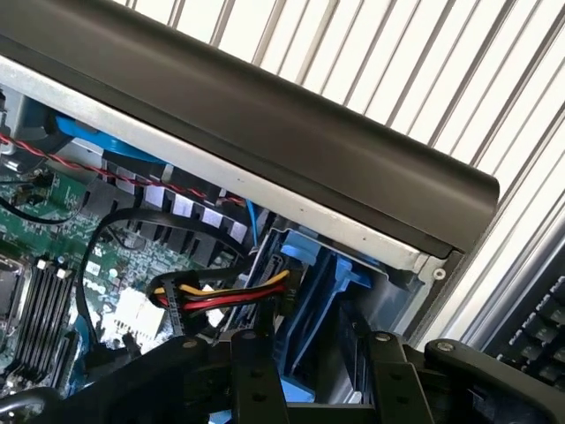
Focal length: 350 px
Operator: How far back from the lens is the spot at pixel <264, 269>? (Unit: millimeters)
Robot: Close to 170 millimeters.
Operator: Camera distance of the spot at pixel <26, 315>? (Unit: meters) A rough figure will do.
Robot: Depth: 0.35 meters.
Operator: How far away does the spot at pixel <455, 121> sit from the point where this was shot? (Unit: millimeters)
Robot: Looks like 283 millimeters.
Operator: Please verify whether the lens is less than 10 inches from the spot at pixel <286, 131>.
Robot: yes
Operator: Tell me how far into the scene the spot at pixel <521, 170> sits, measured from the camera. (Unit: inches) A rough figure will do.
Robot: Looks like 11 inches.
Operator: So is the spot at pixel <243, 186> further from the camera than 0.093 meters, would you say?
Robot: yes
